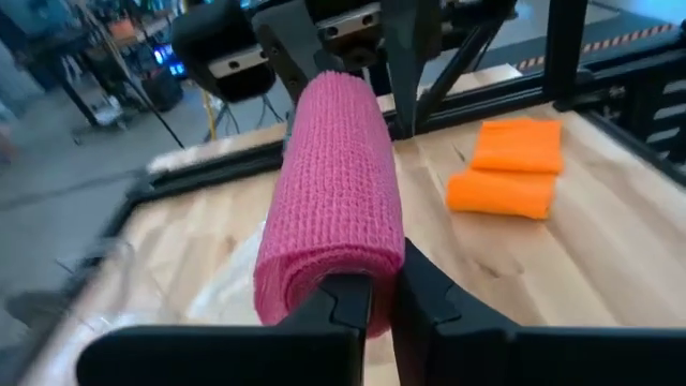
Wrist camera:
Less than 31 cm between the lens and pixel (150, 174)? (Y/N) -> N
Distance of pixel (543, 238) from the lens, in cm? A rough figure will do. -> Looks like 33 cm.
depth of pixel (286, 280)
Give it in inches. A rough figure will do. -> Looks like 3 in.
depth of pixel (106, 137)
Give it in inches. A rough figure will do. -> Somewhere near 130 in.
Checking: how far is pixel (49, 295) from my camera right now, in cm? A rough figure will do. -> The depth is 44 cm.
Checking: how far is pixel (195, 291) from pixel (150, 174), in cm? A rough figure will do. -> It's about 32 cm.
